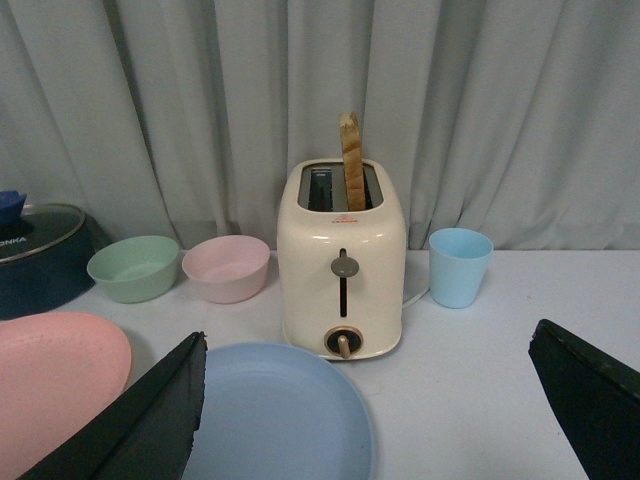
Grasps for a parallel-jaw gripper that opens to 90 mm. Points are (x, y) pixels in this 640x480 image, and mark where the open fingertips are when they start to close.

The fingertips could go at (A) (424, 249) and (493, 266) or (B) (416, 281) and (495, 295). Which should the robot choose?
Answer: A

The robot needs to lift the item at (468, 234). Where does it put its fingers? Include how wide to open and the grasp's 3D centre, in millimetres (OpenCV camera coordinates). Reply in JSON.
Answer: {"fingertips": [[420, 253], [494, 268]], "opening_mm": 90, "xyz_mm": [172, 20, 502]}

